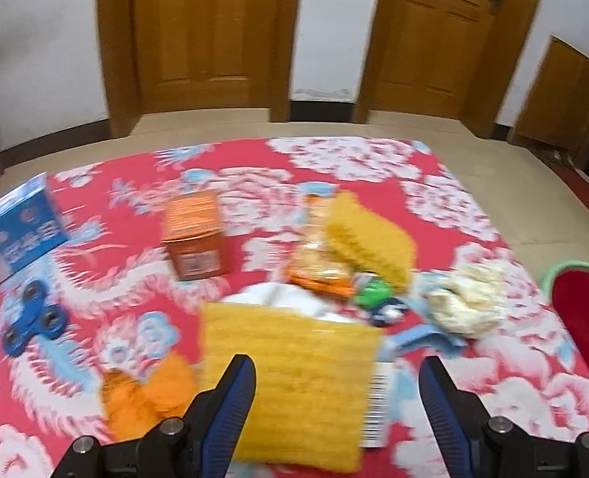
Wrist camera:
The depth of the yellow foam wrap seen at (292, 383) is 136 millimetres.
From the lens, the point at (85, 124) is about 1489 millimetres away.
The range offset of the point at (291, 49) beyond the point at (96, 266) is 1176 millimetres.
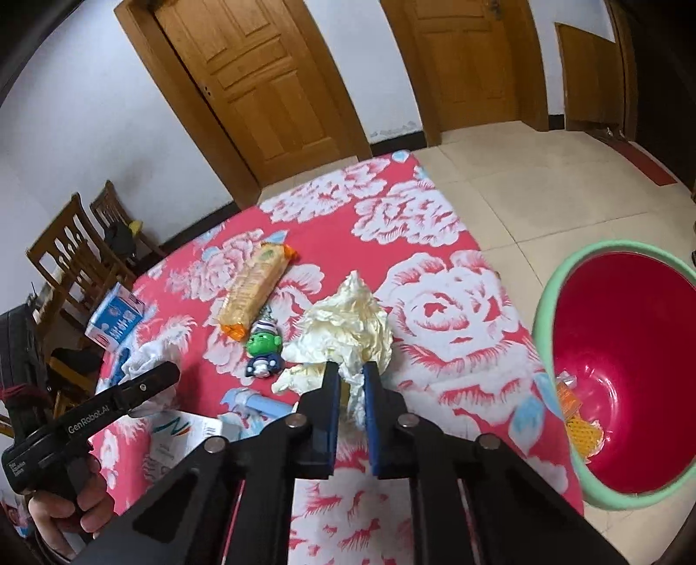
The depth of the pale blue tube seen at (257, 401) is 152 millimetres.
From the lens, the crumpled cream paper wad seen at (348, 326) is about 132 millimetres away.
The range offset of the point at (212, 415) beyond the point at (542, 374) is 64 millimetres.
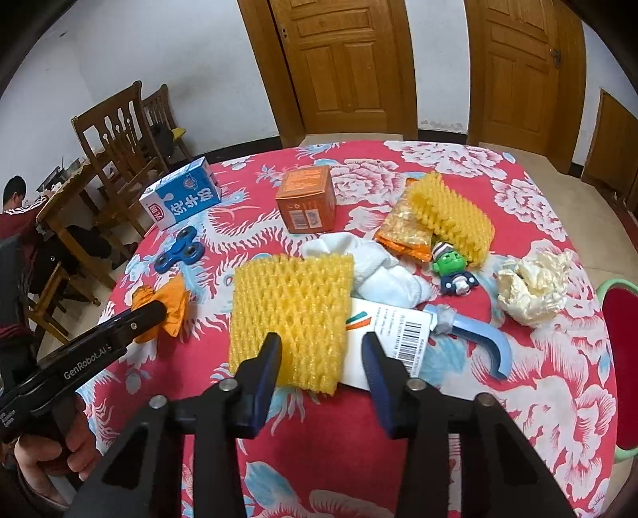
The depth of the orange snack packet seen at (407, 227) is 185 millimetres.
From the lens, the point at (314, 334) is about 124 millimetres away.
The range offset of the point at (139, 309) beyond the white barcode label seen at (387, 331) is 25 millimetres.
